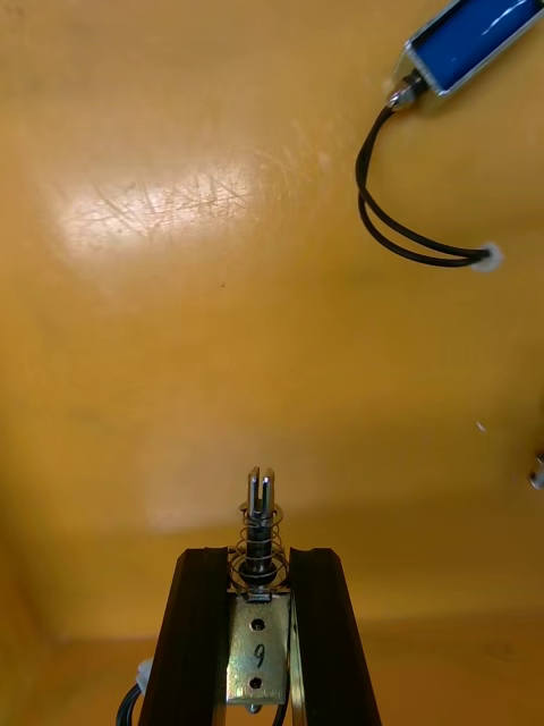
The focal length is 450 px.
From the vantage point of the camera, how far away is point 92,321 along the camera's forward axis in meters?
0.141

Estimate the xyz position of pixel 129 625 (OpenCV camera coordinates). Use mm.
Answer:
(-53, 111, 179)

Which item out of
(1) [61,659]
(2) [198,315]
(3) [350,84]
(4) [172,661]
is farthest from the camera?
(1) [61,659]

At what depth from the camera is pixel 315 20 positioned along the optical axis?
111mm

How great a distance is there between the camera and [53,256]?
5.34 inches

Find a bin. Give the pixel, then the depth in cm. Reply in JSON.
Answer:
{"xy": [227, 284], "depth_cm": 13.3}

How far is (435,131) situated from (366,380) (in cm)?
7.2

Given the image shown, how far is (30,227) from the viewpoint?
0.438ft

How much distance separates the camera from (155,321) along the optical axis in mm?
139

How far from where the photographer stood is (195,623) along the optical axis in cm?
8.4

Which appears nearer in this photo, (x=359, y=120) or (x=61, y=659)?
(x=359, y=120)

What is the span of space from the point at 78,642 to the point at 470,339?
19.2 centimetres

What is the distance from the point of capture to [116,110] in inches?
4.79

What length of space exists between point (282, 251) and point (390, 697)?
0.149 m

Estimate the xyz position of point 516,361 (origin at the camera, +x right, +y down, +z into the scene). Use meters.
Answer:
(0.076, 0.003, 0.132)

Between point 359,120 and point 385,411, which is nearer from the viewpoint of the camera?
point 359,120

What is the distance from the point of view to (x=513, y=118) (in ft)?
0.372

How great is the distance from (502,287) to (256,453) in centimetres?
9.1
